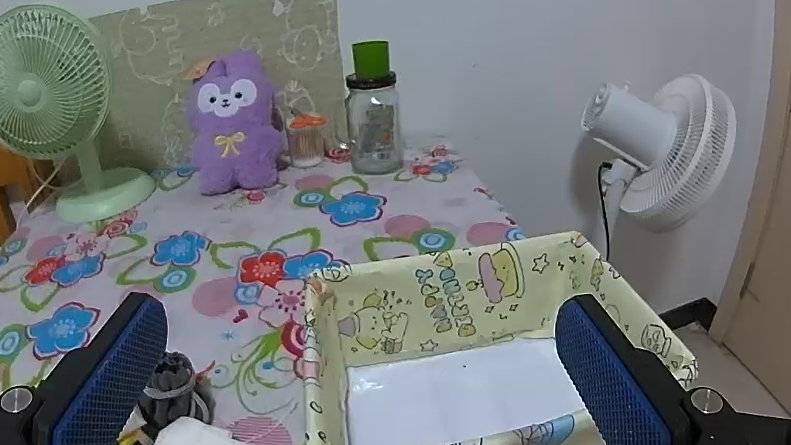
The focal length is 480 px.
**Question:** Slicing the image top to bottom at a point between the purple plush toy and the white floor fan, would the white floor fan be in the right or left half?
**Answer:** right

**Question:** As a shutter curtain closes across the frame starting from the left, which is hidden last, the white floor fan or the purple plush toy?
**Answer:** the white floor fan

